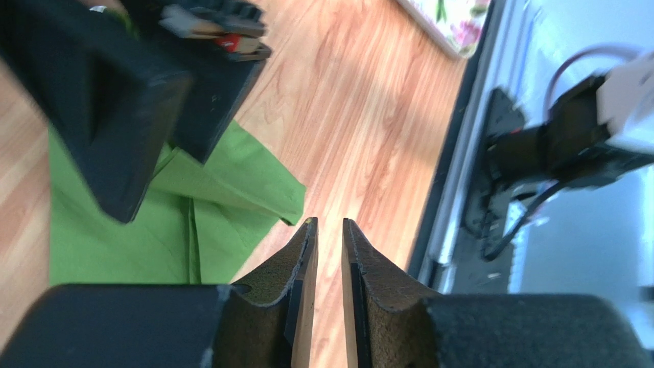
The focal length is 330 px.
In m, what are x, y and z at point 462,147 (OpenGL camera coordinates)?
(0.148, 0.045, -0.373)

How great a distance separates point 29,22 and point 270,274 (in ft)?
0.38

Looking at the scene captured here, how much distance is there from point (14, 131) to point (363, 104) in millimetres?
245

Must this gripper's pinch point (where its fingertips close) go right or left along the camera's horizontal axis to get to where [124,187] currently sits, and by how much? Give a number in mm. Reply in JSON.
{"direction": "left", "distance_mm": 83}

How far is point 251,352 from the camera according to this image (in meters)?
0.04

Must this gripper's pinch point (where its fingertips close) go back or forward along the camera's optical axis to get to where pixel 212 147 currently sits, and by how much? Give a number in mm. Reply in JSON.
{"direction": "forward", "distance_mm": 51}

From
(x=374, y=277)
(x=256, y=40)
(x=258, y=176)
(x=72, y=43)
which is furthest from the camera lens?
(x=258, y=176)

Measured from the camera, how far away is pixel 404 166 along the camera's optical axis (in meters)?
0.33

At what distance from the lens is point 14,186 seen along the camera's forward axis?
17.3 centimetres

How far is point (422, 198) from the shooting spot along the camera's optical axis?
0.33 m

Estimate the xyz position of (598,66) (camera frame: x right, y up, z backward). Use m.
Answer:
(0.464, 0.210, -0.571)

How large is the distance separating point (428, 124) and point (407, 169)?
0.208 ft

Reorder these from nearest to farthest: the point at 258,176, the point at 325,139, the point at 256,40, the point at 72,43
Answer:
the point at 72,43 < the point at 256,40 < the point at 258,176 < the point at 325,139

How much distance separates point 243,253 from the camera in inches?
9.10

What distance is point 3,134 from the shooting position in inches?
6.82

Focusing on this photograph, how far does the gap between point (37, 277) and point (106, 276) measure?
30 millimetres

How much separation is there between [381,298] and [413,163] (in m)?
0.28

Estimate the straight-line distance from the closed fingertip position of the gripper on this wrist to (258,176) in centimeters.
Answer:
10.9

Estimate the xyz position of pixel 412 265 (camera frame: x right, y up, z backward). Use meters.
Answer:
(0.077, -0.075, -0.316)

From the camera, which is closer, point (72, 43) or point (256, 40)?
point (72, 43)

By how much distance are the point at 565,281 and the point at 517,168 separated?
0.22 meters

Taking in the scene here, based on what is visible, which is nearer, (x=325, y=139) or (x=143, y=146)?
(x=143, y=146)

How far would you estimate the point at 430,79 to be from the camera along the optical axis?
14.45 inches

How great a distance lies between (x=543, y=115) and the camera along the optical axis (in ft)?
1.58

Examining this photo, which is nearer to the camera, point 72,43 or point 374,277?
point 374,277

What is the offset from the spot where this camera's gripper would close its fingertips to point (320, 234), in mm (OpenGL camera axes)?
(-8, -19, -117)

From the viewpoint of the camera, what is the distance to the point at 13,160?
0.17 m
